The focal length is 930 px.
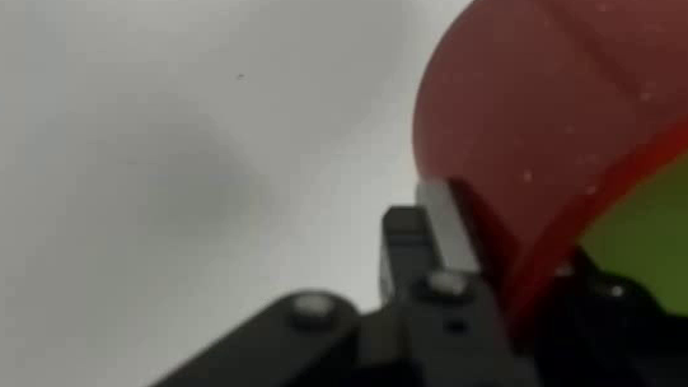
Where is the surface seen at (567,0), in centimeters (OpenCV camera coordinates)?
(3.7, -3.2, 15.7)

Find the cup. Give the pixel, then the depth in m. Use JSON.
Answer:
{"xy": [619, 41], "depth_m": 0.140}

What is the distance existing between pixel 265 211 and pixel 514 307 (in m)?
0.185

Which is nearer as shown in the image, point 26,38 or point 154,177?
point 26,38

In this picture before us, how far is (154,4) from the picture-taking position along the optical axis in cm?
25.2

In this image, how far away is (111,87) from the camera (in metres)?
0.259

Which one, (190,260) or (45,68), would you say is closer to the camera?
(45,68)

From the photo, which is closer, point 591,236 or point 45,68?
point 591,236

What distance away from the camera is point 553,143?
0.134m

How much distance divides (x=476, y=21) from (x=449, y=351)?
0.080 m

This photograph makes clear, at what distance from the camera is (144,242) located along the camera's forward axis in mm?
294

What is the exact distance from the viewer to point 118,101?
26.2cm

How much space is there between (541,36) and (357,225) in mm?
192

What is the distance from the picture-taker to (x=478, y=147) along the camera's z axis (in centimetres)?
15.2

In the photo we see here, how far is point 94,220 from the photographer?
0.920 ft

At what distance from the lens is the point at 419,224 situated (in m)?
0.159

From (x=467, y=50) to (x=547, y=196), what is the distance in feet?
0.155

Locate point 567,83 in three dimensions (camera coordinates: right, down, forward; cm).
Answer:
(3.3, -1.6, 14.0)
